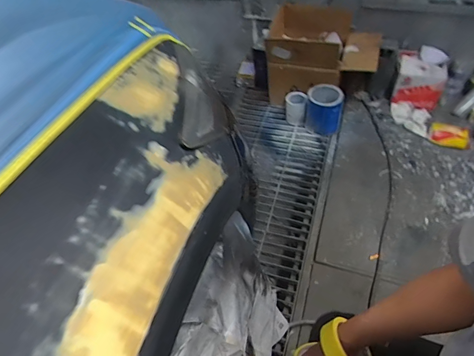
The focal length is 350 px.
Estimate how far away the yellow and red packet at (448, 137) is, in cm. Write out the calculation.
Opposite edges: (428, 132), (469, 140)
Real size ≈ 17.3 cm
Size in pixels = √((469 − 428)² + (140 − 132)²) = 42 px
Depth = focal length × real size ÷ size in pixels = 350 × 17.3 ÷ 42 = 144.2 cm
